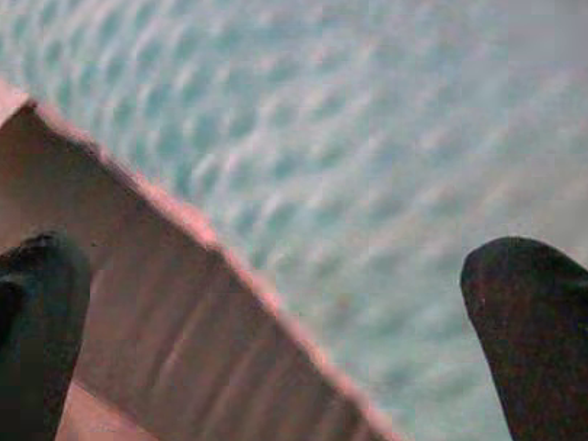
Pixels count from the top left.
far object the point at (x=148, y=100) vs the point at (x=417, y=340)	point at (x=148, y=100)
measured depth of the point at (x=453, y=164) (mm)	168
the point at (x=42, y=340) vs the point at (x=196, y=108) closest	point at (x=42, y=340)
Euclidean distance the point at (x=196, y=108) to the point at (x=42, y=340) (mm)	129
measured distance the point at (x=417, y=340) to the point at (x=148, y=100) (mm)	118
